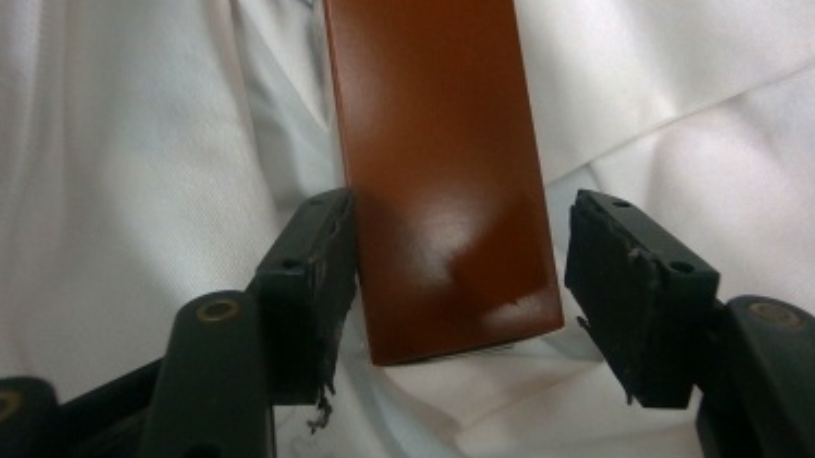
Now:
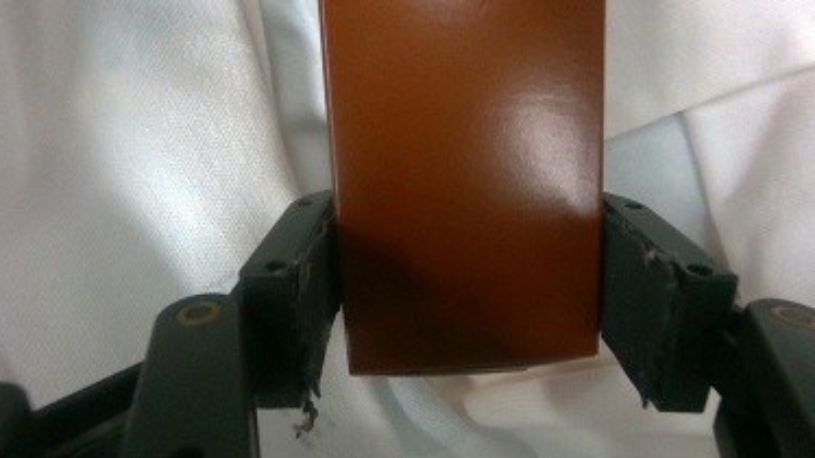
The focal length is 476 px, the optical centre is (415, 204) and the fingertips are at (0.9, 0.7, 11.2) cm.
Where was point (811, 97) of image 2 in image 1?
[673, 142]
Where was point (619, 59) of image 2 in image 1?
[536, 129]
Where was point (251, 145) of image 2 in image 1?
[253, 209]
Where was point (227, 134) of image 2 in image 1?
[233, 201]
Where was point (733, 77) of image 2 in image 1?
[618, 133]
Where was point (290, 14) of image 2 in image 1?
[272, 113]
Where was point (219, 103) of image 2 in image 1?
[225, 176]
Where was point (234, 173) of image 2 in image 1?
[239, 233]
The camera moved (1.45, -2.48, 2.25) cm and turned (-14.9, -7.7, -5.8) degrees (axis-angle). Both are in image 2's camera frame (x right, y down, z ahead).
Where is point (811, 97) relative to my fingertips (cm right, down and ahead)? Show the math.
In image 1: (673, 142)
Lens distortion: small
Without the rotation = (673, 142) rotated by (14.9, 7.7, 5.8) degrees = (798, 32)
Parallax in y = 32 - 97 = -65 px
Pixels from centre = 32 - 204 = -172 px
Depth = (focal length * move down - pixels from centre * move ahead) / parallax = (476 * (-2.48) - (-172) * 2.25) / (-65) = (-1180.48 - (-387)) / (-65) = -793.48 / (-65) = 12.2 cm
Right of the camera: about 10.3 cm
Down from the camera: about -2.8 cm
Offset = (right, down, depth) - fingertips = (10.3, -2.8, 12.2) - (0.9, 0.7, 11.2) = (9.4, -3.5, 1.0) cm
Between the fingers? no
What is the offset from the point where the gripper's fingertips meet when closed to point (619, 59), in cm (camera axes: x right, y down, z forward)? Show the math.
In image 1: (536, 129)
Lens distortion: small
Without the rotation = (536, 129) rotated by (14.9, 7.7, 5.8) degrees = (635, 5)
Parallax in y = 5 - 59 = -54 px
Pixels from centre = 5 - 204 = -199 px
Depth = (focal length * move down - pixels from centre * move ahead) / parallax = (476 * (-2.48) - (-199) * 2.25) / (-54) = (-1180.48 - (-447.75)) / (-54) = -732.73 / (-54) = 13.6 cm
Right of the camera = (x - centre x) * depth / focal length = (619 - 415) * 13.6 / 476 = 5.8 cm
Down from the camera = (y - centre y) * depth / focal length = (59 - 204) * 13.6 / 476 = -4.1 cm
Offset = (right, down, depth) - fingertips = (5.8, -4.1, 13.6) - (0.9, 0.7, 11.2) = (4.9, -4.8, 2.4) cm
Between the fingers? no
